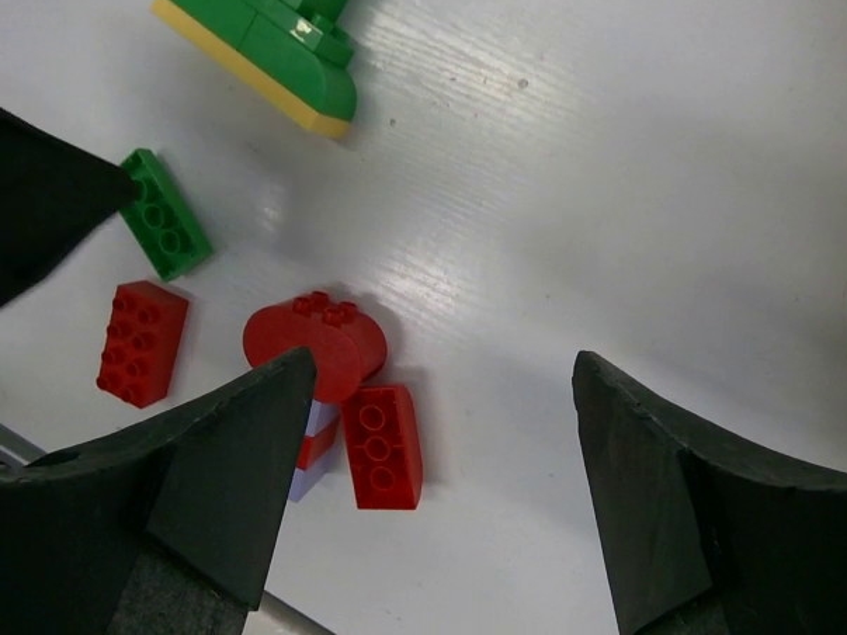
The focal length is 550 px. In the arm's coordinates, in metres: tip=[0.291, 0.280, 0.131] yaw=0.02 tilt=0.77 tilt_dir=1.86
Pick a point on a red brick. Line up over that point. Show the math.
Red brick: at (379, 446)
Where the gripper would land: (515, 299)
Error right in the image ~ -0.062 m
Error up in the image ~ -0.072 m
Image right, in the arm's axes = (cos(yaw), sin(yaw)) = (cos(0.02), sin(0.02)) = (1.000, 0.020)
Image up, in the arm's axes = (-sin(yaw), cos(yaw)) = (-0.020, 1.000)
Move = error right * image right + error up * image up = -0.062 * (1.000, 0.020) + (-0.072) * (-0.020, 1.000) = (-0.061, -0.073) m
Target = tip + move = (0.291, 0.280) + (-0.061, -0.073) = (0.230, 0.207) m
Distance to move = sqrt((-0.061)**2 + (-0.073)**2) = 0.095 m
Lined up before the move (within 0.02 m)? 0.095 >= 0.02, so no
